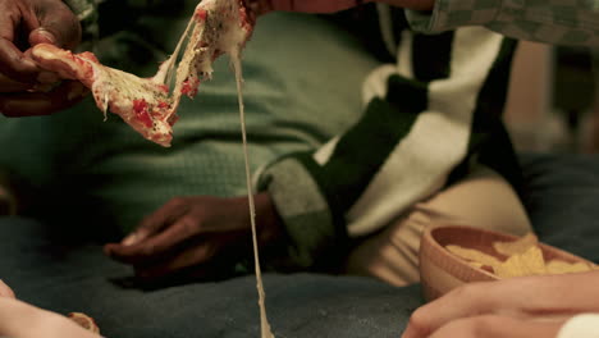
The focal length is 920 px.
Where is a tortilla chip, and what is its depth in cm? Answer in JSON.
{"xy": [474, 255], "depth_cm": 88.5}
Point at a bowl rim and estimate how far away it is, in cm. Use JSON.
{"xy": [499, 236], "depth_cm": 94.7}
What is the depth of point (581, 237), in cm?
105.2
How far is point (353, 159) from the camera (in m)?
1.046
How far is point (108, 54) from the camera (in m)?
1.094
